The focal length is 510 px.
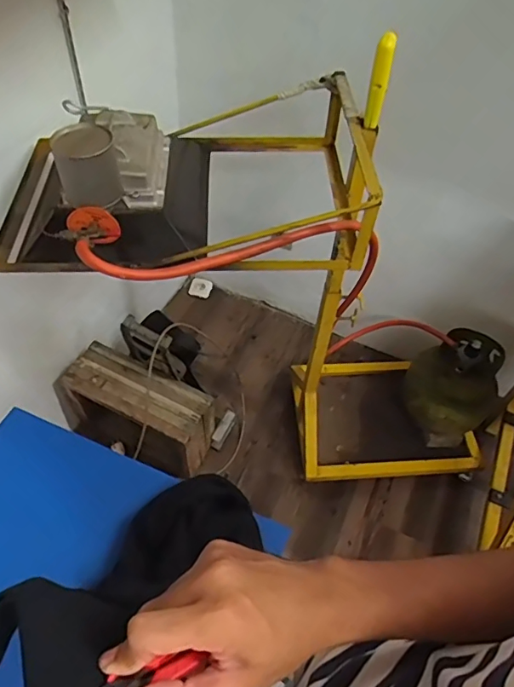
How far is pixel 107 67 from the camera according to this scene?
3.734 feet

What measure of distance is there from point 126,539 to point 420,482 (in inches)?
46.01

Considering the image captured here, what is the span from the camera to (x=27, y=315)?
1244mm

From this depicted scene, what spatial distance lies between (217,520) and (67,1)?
1.02 meters

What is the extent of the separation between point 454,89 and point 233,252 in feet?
2.01

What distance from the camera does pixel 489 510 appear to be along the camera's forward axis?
55.77 inches

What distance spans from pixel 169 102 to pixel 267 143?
0.64 m

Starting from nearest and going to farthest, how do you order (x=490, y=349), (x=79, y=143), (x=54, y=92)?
(x=79, y=143) < (x=54, y=92) < (x=490, y=349)

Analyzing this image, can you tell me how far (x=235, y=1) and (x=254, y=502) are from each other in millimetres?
1386

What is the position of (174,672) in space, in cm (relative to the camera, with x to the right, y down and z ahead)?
(-4.6, 18.2, 28.3)

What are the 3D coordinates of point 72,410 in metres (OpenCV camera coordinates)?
(-0.554, 0.201, 1.536)

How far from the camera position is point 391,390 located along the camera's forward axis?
173.2cm

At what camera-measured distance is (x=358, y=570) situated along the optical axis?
34.5cm

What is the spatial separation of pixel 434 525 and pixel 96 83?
1.52 meters

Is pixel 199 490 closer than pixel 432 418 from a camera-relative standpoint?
Yes

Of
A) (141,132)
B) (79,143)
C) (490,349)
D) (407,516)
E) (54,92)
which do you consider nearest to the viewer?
(79,143)

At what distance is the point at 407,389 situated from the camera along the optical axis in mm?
1512

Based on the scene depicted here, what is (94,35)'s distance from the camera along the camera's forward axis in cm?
108.6

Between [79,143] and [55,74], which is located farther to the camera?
[55,74]

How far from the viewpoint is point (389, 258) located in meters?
1.82

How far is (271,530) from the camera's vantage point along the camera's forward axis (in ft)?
2.34

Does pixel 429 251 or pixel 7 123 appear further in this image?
pixel 429 251

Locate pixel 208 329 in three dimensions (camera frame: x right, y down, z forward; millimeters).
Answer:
(-191, -55, 1995)
